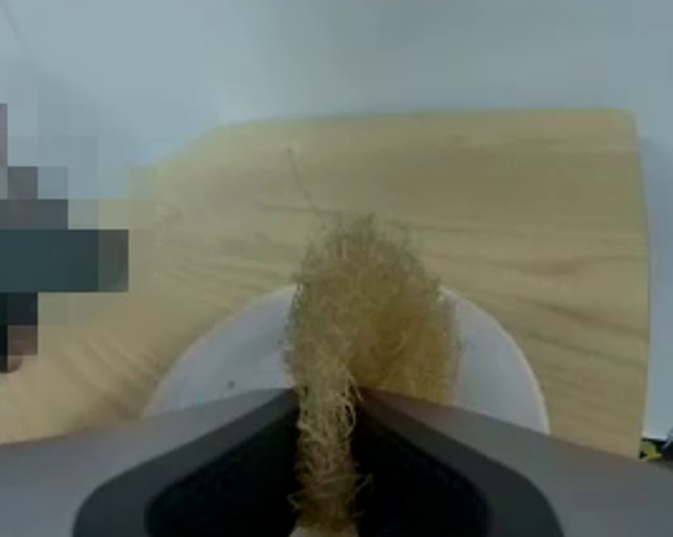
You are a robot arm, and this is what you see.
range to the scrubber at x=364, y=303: 4.5 inches
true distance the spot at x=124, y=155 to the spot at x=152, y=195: 23.9 inches
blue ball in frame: no
